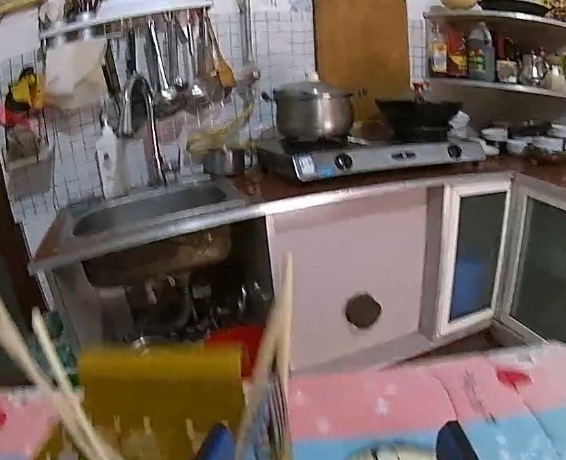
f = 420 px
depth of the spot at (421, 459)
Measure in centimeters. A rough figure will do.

Estimated at 29 cm.

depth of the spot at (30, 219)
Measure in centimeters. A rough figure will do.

Estimated at 138 cm.

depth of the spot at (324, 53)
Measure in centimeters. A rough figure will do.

Estimated at 157 cm.

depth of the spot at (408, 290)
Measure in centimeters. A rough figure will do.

Estimated at 141 cm.

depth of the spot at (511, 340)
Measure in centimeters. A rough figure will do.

Estimated at 147 cm.

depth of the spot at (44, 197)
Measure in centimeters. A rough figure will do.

Estimated at 138 cm.

